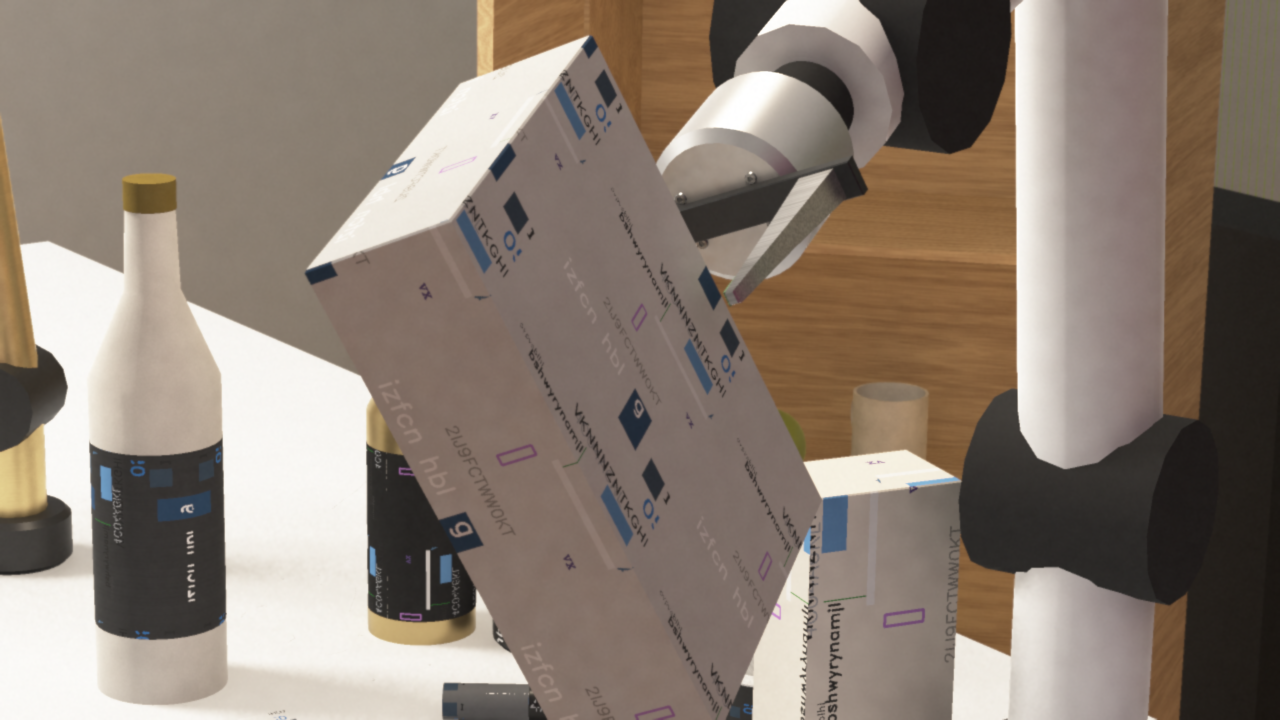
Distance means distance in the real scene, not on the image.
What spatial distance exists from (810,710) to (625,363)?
577mm

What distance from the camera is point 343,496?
215.0cm

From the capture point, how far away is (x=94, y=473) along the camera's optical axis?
5.729ft

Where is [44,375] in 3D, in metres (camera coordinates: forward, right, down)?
(1.976, -0.384, 0.010)

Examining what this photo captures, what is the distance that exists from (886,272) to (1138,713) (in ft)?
5.16

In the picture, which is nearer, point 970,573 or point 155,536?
point 155,536

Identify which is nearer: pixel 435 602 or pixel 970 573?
pixel 435 602

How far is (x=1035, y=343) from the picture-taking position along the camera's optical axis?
153.1 centimetres

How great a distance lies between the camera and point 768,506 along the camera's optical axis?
116.9cm

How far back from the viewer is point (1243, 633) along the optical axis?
12.252 feet

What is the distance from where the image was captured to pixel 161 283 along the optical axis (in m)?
1.72

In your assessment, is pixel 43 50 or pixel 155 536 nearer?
pixel 155 536

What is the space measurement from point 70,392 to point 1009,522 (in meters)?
1.05

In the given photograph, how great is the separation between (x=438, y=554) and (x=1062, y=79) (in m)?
0.56

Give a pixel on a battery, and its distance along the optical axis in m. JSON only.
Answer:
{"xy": [490, 702], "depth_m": 1.737}

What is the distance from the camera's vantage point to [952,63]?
1.35m

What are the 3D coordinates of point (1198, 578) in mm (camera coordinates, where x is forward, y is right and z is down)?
(3784, 689, 270)

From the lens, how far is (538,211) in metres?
1.07
